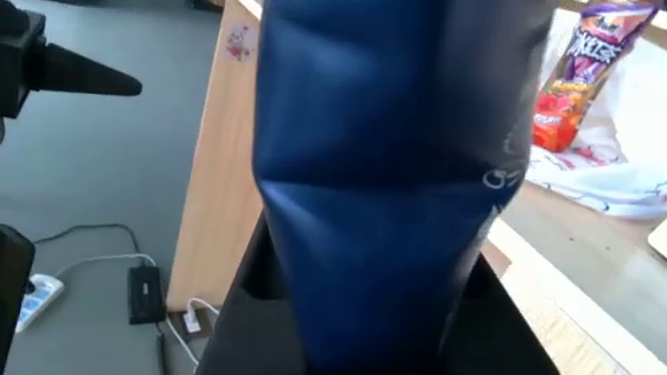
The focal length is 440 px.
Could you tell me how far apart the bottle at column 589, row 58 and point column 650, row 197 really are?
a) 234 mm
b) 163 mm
b

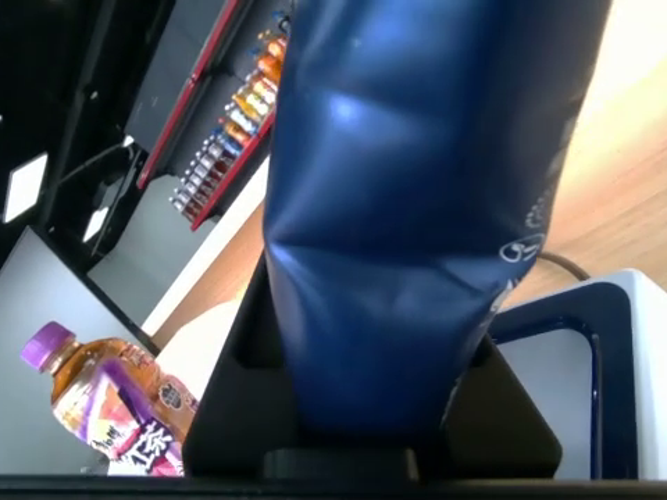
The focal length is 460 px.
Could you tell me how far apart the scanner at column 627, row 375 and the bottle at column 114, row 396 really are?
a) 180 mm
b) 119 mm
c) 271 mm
c

